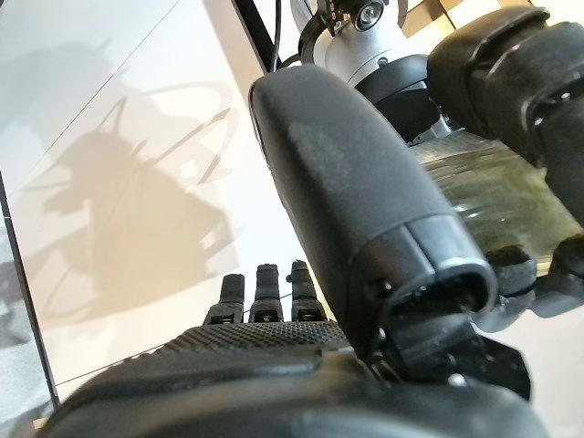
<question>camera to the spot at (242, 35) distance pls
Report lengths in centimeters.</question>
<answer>33.3</answer>
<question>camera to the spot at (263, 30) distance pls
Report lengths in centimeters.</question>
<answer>31.6</answer>
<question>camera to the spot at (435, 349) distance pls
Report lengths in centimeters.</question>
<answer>5.1</answer>
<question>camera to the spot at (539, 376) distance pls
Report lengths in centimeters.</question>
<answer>24.3</answer>
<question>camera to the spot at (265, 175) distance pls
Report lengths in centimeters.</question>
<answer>33.5</answer>
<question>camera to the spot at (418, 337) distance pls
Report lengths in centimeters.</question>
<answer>5.2</answer>
